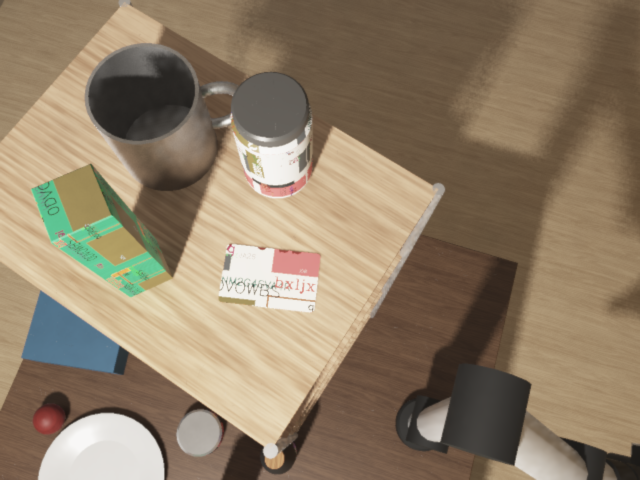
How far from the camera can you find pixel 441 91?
209.1 cm

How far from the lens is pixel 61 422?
3.813 feet

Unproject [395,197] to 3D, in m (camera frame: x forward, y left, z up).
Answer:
(0.581, -0.071, 0.040)

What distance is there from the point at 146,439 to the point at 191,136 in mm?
837

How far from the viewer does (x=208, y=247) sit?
1.855 feet

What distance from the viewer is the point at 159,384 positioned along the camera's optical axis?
121.8cm

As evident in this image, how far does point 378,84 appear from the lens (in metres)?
2.096

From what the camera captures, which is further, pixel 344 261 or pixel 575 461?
pixel 575 461

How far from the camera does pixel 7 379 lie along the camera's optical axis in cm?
180.7

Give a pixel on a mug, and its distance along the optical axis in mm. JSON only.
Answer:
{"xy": [150, 109], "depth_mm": 600}

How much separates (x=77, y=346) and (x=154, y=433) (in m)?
0.222

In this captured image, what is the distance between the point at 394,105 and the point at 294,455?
1.342m

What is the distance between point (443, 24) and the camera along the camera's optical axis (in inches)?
85.26

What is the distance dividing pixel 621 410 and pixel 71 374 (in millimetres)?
1501

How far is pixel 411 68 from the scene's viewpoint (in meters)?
2.115

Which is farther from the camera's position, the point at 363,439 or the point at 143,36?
the point at 363,439

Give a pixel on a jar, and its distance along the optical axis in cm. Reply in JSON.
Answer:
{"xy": [273, 133], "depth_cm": 46.4}

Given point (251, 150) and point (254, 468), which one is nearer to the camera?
point (251, 150)

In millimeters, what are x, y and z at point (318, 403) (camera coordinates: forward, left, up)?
(1211, 3, -320)
